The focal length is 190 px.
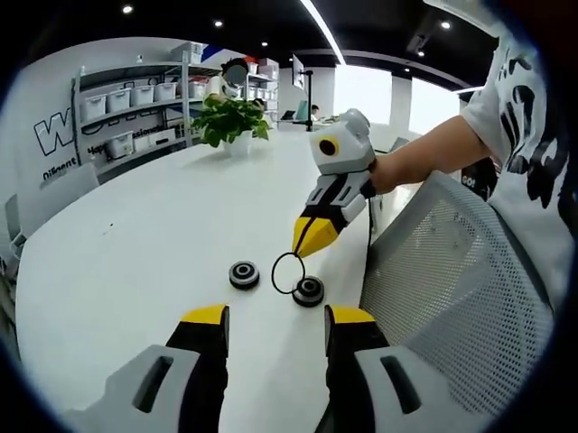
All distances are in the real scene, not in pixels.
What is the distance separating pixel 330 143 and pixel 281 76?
6.164 metres

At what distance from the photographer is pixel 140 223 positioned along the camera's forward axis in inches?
14.97

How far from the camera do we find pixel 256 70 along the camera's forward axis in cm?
307.6

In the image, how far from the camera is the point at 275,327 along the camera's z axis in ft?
0.672

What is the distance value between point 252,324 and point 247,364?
5.5 cm

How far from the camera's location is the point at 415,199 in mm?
260

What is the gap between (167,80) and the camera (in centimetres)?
190.6

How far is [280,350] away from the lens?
0.180 m

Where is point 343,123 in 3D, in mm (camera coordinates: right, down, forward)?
(74, -122, 212)

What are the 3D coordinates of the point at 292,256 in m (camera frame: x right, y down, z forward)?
(0.012, 0.062, 0.312)

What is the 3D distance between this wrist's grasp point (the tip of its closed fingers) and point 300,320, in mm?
120

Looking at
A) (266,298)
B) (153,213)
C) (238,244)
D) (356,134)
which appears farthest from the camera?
(153,213)

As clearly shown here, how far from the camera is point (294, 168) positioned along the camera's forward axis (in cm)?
71.2

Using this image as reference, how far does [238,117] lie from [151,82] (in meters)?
2.522

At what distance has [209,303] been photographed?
0.228m

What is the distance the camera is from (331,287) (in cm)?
25.9

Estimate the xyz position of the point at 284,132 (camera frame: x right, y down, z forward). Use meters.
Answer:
(-0.010, -0.828, 1.685)

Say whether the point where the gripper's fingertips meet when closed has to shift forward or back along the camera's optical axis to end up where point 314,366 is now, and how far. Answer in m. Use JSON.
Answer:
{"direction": "forward", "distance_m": 0.046}

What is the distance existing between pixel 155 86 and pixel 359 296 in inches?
103.48

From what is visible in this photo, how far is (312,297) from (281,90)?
609.1cm

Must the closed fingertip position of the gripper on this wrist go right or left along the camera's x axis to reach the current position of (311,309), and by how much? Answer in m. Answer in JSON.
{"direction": "right", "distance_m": 0.030}

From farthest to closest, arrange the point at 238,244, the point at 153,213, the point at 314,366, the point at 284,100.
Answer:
1. the point at 284,100
2. the point at 153,213
3. the point at 238,244
4. the point at 314,366

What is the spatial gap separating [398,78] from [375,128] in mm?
1813

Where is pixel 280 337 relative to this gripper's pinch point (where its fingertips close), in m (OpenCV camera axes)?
(-0.009, 0.080, 0.078)

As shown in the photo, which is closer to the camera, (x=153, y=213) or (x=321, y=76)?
(x=153, y=213)

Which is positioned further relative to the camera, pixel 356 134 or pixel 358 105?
pixel 358 105

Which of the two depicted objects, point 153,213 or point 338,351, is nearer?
point 338,351
